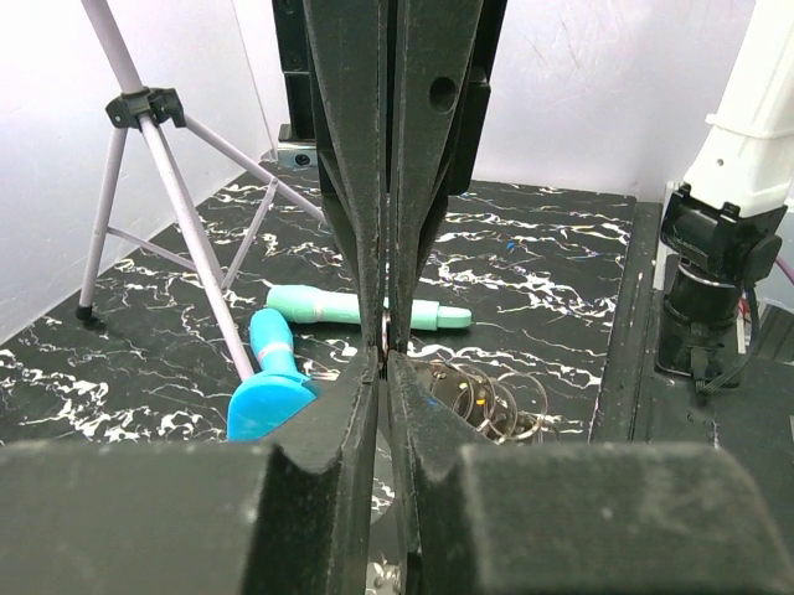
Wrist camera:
Prompt: I need to line up with the tripod stand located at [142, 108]. How far sideways? In centimeters, please. Round it.
Response: 22 cm to the left

Prompt: How far forward must the end effector still travel before its fingertips come level with the tripod stand? In centimeters, please. Round it.
Response: 33 cm

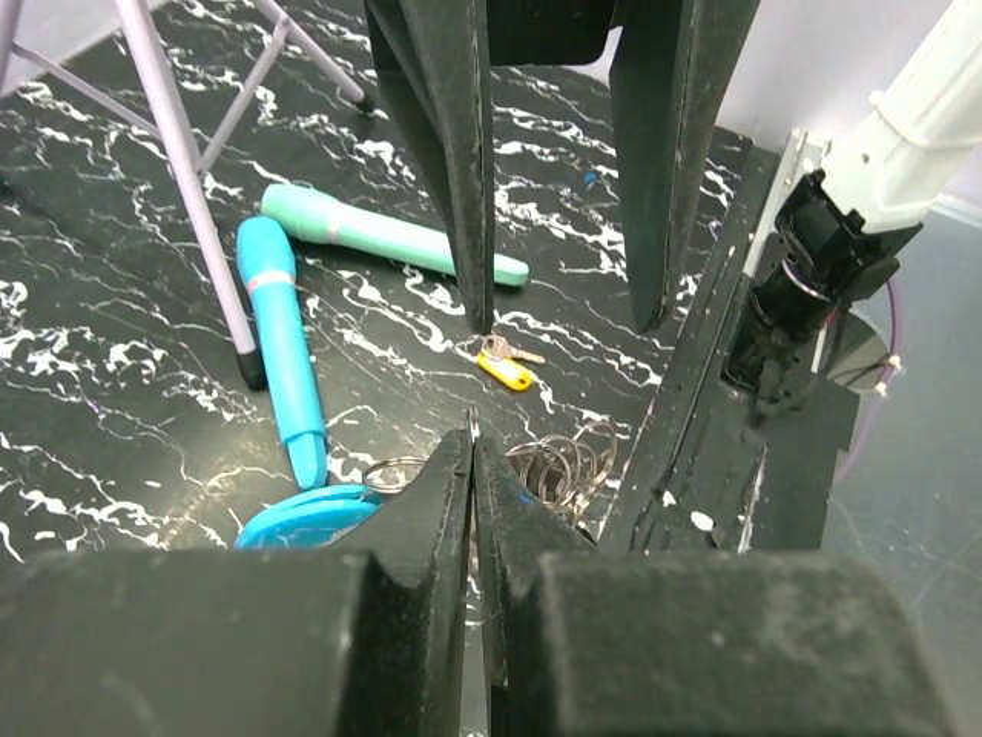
Prompt: I need to line up with the yellow key located at [513, 375]. How far sideways? In centimeters, please. Round it.
Response: 3 cm to the right

Prompt: How far forward must the end effector still travel before its fingertips come level with the yellow key located at [513, 375]? In centimeters, please. Round it.
Response: 23 cm

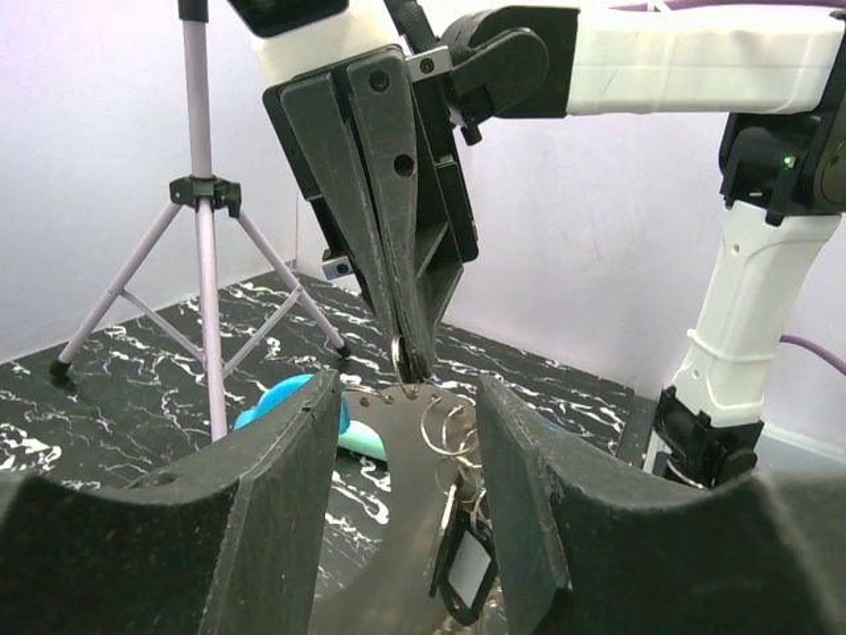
Prompt: I need to line up with the grey stand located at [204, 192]. How far sideways? In centimeters, please. Round it.
Response: 20 cm to the left

Prompt: How far forward must the end effector still travel before its fingertips come level with the grey stand? In centimeters, please. Round it.
Response: 33 cm

